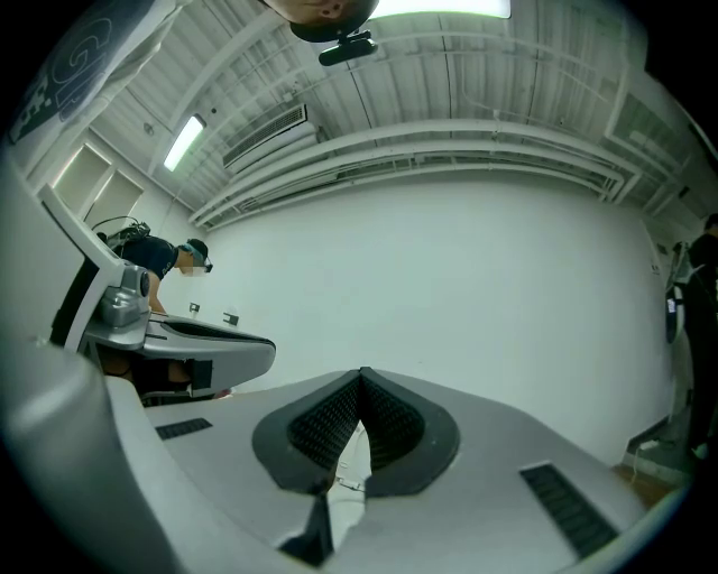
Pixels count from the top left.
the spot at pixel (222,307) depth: 5.3 ft.
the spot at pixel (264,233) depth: 5.9 ft.
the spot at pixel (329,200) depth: 5.3 ft.
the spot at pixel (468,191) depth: 3.7 ft.
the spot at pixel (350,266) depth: 4.0 ft.
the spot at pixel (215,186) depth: 6.1 ft.
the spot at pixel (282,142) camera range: 4.0 ft.
